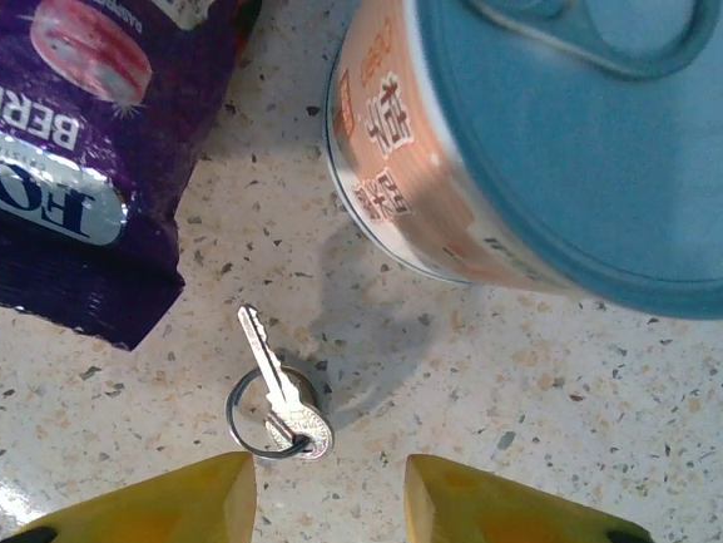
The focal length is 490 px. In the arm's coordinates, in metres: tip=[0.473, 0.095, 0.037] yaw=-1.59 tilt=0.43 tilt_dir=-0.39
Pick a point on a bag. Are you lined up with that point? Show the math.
Bag: pixel (33, 152)
Going straight down, the gripper lands at: (314, 442)
Error right in the image ≈ -0.048 m
Error up in the image ≈ 0.058 m
Image right, in the arm's axes = (cos(yaw), sin(yaw)) = (cos(-1.59), sin(-1.59)) = (-0.019, -1.000)
Image up, in the arm's axes = (-sin(yaw), cos(yaw)) = (1.000, -0.019)
Move = error right × image right + error up × image up = -0.048 × (-0.019, -1.000) + 0.058 × (1.000, -0.019) = (0.059, 0.047) m
Target = tip + move = (0.473, 0.095) + (0.059, 0.047) = (0.532, 0.142) m
Length of the move = √(0.059² + 0.047²) = 0.075 m
Lined up (within 0.02 m)? 0.075 ≥ 0.02, so no
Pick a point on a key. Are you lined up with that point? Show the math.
Key: pixel (283, 401)
Going straight down, the gripper lands at: (314, 442)
Error right in the image ≈ -0.007 m
Error up in the image ≈ 0.010 m
Image right, in the arm's axes = (cos(yaw), sin(yaw)) = (cos(-1.59), sin(-1.59)) = (-0.019, -1.000)
Image up, in the arm's axes = (-sin(yaw), cos(yaw)) = (1.000, -0.019)
Move = error right × image right + error up × image up = -0.007 × (-0.019, -1.000) + 0.010 × (1.000, -0.019) = (0.010, 0.007) m
Target = tip + move = (0.473, 0.095) + (0.010, 0.007) = (0.483, 0.102) m
Length of the move = √(0.010² + 0.007²) = 0.012 m
Lined up (within 0.02 m)? 0.012 < 0.02, so yes
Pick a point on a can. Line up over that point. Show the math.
Can: pixel (523, 137)
Going straight down, the gripper lands at: (314, 442)
Error right in the image ≈ 0.015 m
Error up in the image ≈ 0.054 m
Image right, in the arm's axes = (cos(yaw), sin(yaw)) = (cos(-1.59), sin(-1.59)) = (-0.019, -1.000)
Image up, in the arm's axes = (-sin(yaw), cos(yaw)) = (1.000, -0.019)
Move = error right × image right + error up × image up = 0.015 × (-0.019, -1.000) + 0.054 × (1.000, -0.019) = (0.054, -0.016) m
Target = tip + move = (0.473, 0.095) + (0.054, -0.016) = (0.527, 0.079) m
Length of the move = √(0.054² + (-0.016)²) = 0.056 m
Lined up before moving (within 0.02 m)? 0.056 ≥ 0.02, so no
